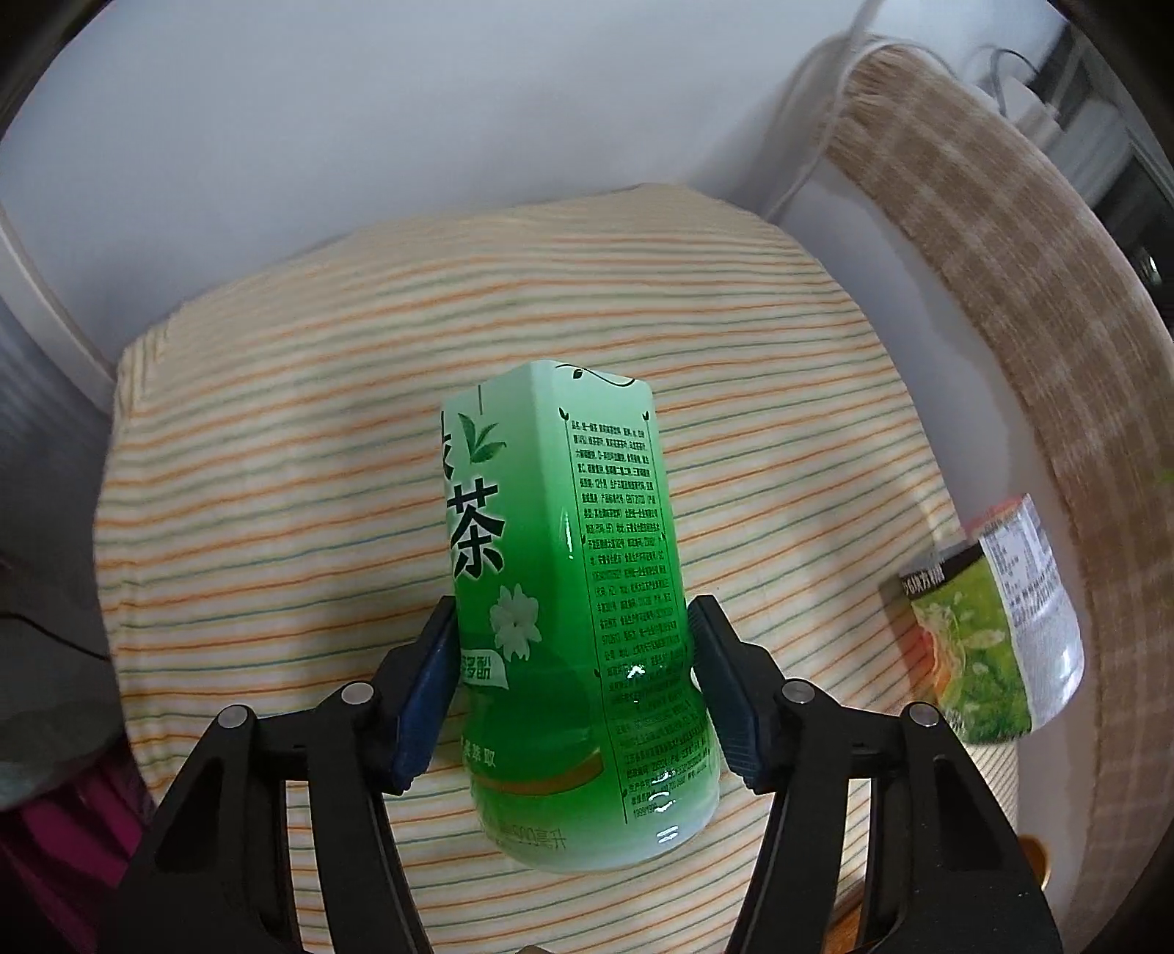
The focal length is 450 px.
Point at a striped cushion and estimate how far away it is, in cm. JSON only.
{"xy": [271, 531], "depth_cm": 14.4}
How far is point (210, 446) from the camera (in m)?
0.149
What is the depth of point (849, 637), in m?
0.169
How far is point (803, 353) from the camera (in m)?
0.225
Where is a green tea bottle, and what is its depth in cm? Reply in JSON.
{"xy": [588, 746], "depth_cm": 8.1}
